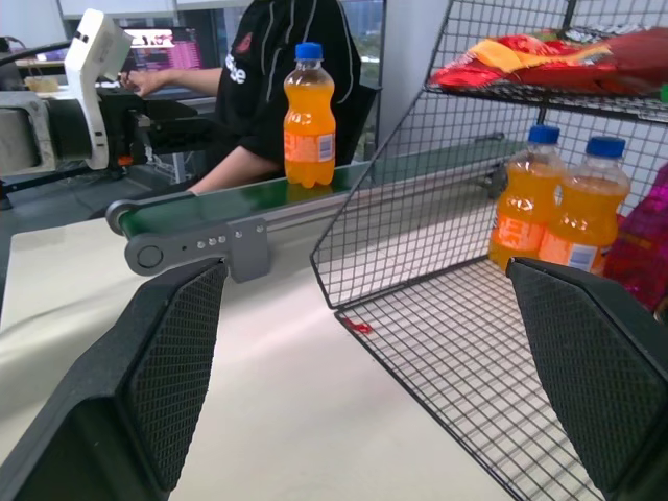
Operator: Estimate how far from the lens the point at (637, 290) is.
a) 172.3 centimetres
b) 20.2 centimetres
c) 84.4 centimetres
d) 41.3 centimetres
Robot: d
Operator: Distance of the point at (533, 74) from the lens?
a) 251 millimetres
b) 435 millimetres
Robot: a
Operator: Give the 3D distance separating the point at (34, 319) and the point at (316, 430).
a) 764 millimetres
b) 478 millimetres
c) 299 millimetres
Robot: c
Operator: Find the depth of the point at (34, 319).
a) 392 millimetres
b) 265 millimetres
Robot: a
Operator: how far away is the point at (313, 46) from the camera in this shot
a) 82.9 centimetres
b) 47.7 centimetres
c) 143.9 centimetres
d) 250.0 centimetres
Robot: b
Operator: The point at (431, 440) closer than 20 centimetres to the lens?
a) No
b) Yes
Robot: a
